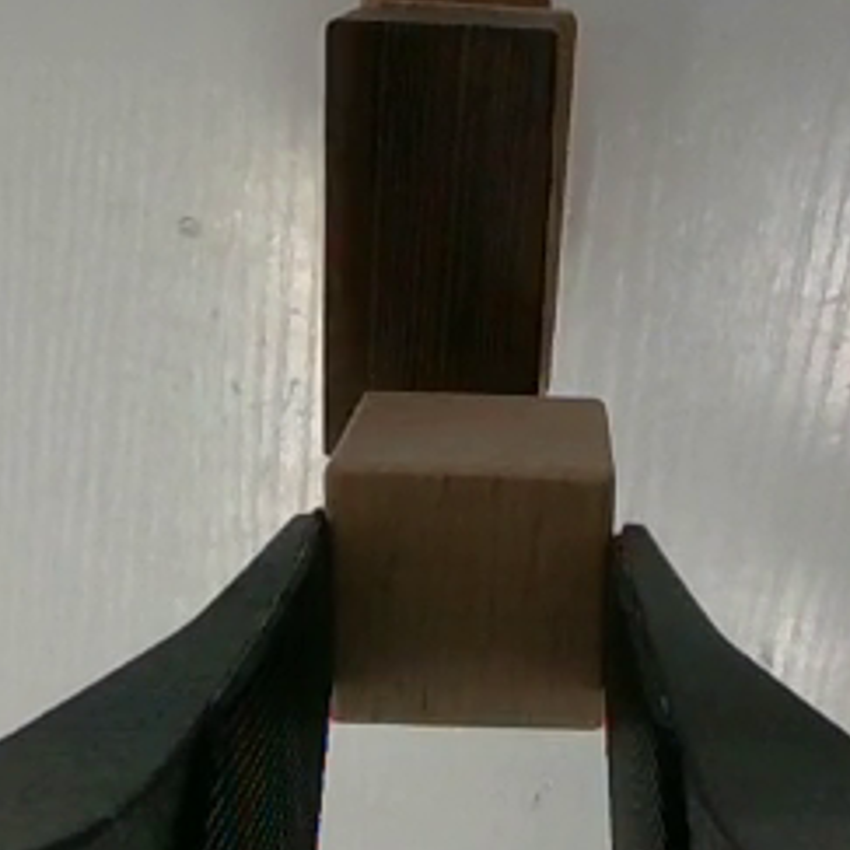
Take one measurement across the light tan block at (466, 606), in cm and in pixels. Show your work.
Physical size ~ 3.7 cm
Edges: (463, 726), (473, 398)
Size in the image = sqrt((473 - 463)**2 + (726 - 398)**2) = 328 px
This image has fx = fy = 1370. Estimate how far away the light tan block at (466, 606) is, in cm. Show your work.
Distance = focal length * physical size / size in the image = 1370 * 3.7 / 328 = 15.5 cm
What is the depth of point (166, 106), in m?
0.248
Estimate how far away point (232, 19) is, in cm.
24.3
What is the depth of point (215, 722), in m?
0.090
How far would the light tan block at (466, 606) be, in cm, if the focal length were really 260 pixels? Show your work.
Distance = focal length * physical size / size in the image = 260 * 3.7 / 328 = 2.9 cm
